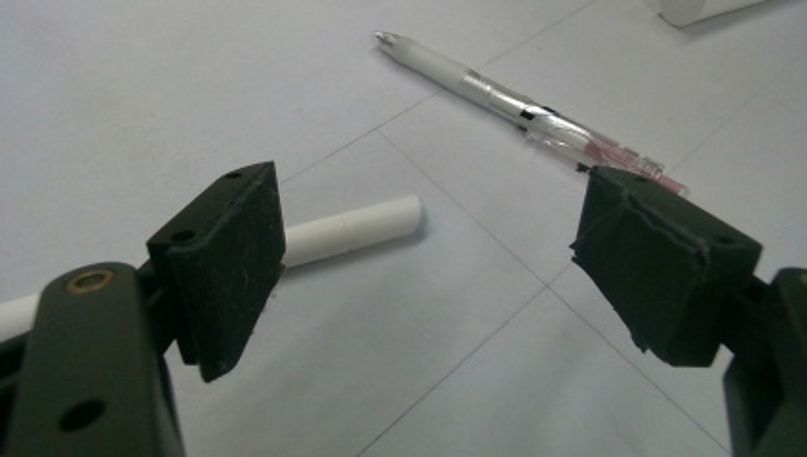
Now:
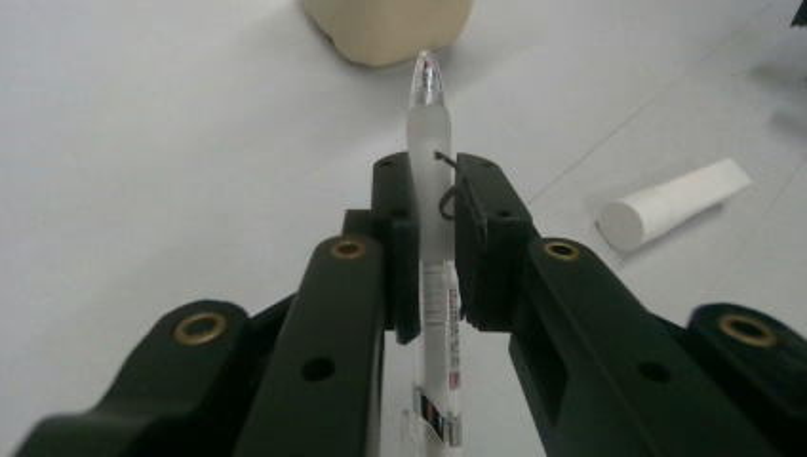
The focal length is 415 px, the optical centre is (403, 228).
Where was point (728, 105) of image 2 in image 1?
out of view
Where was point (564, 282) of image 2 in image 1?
on the gripper
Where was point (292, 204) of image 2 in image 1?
[371, 19]
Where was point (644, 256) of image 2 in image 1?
[716, 33]
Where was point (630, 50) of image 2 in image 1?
out of view
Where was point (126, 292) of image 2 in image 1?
[248, 73]
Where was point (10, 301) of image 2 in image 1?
[172, 80]
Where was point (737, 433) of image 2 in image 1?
on the gripper
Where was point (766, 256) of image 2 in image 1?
out of view
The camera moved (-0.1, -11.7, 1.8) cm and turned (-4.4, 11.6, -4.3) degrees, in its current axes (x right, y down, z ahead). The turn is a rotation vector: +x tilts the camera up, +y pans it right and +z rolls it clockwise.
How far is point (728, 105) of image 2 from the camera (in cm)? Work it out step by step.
Same point in image 1: out of view, so can't triangulate
Depth by eye ~ 28.0 cm
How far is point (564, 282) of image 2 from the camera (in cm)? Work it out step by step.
Same point in image 1: it moves with the camera, so can't triangulate
Depth by eye ~ 7.1 cm
